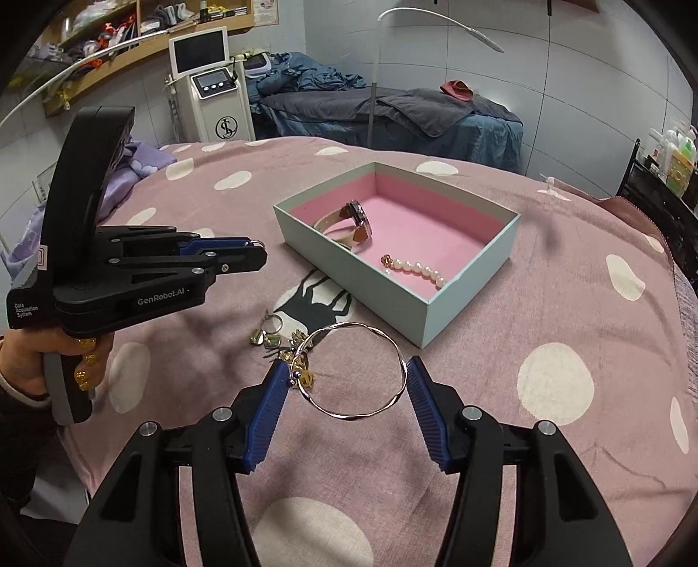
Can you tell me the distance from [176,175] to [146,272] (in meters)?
0.531

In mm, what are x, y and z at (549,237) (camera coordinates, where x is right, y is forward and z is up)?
(232, 242, 65)

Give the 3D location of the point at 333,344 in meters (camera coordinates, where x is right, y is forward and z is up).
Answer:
(-0.011, 0.196, -0.038)

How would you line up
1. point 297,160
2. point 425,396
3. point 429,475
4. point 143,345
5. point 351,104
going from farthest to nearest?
point 351,104 → point 297,160 → point 143,345 → point 429,475 → point 425,396

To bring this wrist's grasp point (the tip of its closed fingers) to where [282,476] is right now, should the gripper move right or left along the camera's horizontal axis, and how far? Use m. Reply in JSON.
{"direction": "left", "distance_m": 0.039}

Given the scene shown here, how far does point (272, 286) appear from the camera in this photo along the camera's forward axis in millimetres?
246

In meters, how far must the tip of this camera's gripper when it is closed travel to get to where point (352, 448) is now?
0.055

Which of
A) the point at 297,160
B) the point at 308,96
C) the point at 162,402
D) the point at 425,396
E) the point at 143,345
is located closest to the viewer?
the point at 425,396

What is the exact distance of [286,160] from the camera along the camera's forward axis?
0.452 meters

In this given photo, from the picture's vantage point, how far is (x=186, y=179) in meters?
0.451

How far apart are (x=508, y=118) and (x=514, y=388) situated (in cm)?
111.3

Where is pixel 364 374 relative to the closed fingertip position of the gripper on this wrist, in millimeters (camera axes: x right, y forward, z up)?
(9, 46, -18)

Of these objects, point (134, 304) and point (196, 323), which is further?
point (196, 323)

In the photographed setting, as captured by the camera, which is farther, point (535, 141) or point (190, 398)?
point (535, 141)

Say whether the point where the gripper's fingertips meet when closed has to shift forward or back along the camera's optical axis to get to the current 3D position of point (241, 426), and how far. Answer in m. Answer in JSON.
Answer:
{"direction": "back", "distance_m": 0.056}

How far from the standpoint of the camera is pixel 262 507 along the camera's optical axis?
0.361 feet

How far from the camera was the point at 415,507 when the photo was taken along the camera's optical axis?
10.7 cm

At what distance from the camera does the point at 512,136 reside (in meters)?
0.754

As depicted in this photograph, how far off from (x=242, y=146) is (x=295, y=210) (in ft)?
1.196

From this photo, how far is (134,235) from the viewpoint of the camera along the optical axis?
0.136 meters

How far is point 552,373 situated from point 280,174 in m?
0.453

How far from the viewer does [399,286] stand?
161 millimetres

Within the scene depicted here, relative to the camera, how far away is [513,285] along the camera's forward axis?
8.23 inches

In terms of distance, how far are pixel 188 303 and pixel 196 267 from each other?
0.023 meters

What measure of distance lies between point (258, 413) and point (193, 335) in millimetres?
163

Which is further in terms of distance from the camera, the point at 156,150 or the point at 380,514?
the point at 156,150

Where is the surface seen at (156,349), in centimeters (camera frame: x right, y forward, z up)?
(-17.1, 19.0, -4.9)
